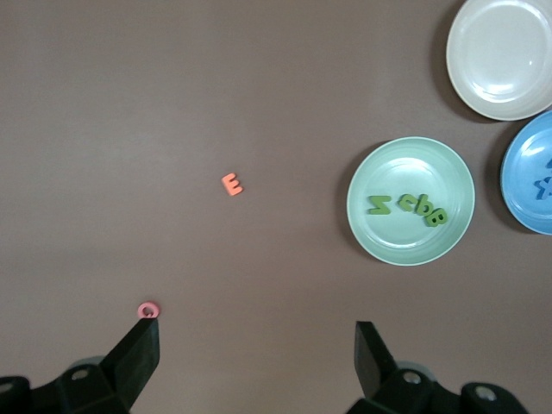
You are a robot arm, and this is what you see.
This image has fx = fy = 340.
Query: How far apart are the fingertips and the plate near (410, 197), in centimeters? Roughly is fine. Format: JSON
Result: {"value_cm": 43}
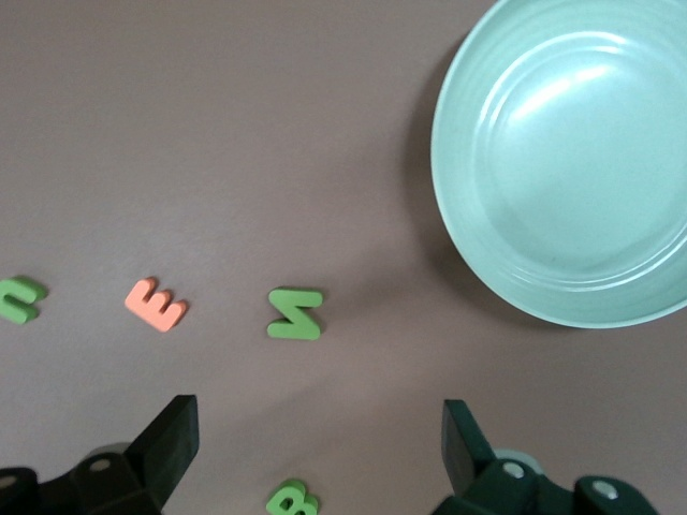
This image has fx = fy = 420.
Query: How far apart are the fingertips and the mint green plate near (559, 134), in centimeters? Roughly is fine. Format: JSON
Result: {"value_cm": 21}
